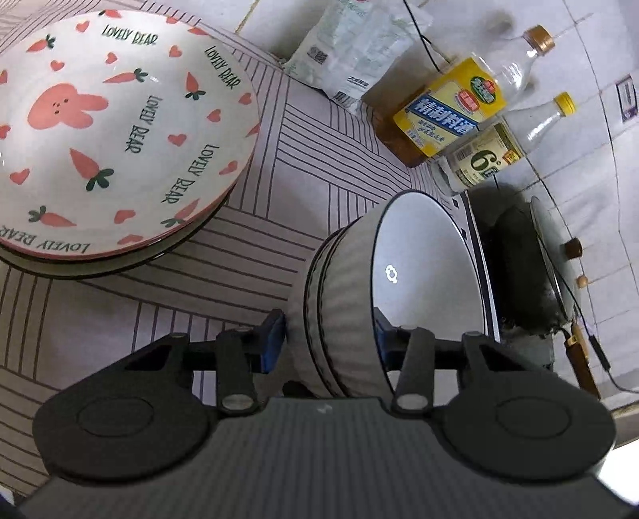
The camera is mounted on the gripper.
Operator: Estimate the depth separation of the point at <317, 166> relative to the point at <391, 278>.
Robot: 70 millimeters
Operator: Range to the point at <114, 351>?
Robot: 114 millimeters
Operator: Can you tell how far the point at <185, 243> is from the camera?
Robot: 161 millimeters
Operator: Of the point at <413, 96> and the point at <183, 325>, which one is farther from the camera?
Robot: The point at <413, 96>
